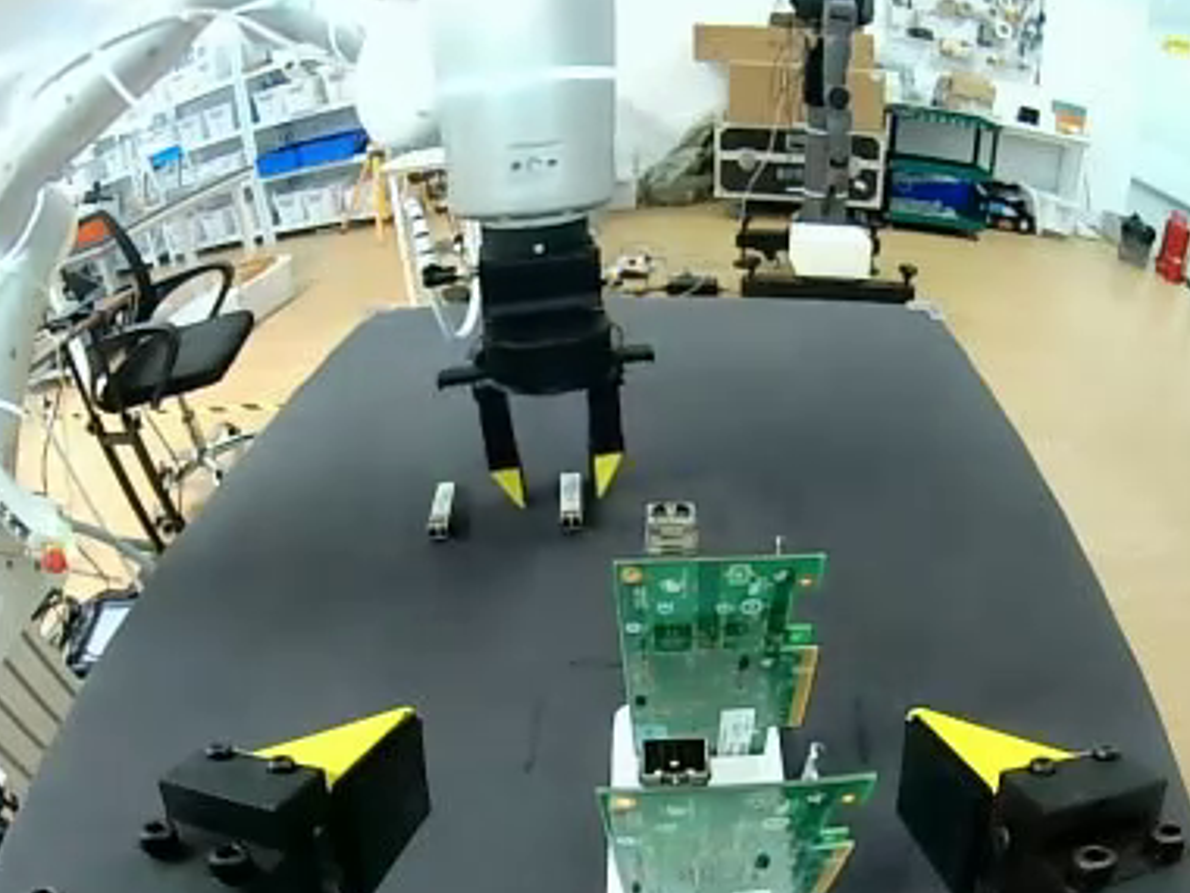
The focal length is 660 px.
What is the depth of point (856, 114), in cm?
286.7
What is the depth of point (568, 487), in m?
0.45
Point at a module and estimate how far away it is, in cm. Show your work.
Pixel: (718, 659)
Endpoints: (624, 654), (815, 654)
Apparent span = 815 - 624 = 191 px
True span ~ 6.6 cm
Distance = focal length * true span / apparent span = 660 * 6.6 / 191 = 22.8 cm
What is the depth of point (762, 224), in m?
3.17
